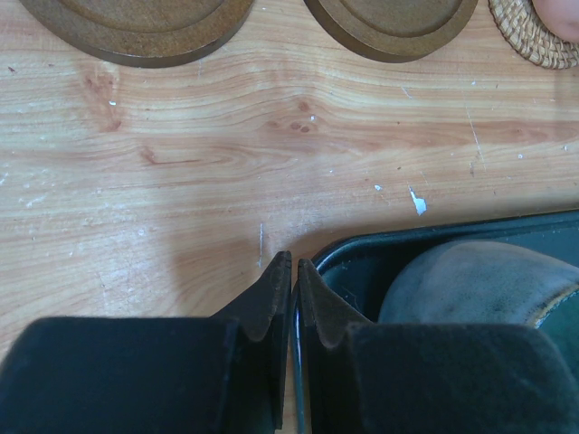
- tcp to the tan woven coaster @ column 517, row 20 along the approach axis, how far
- ~0.146 m.
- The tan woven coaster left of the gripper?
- No.
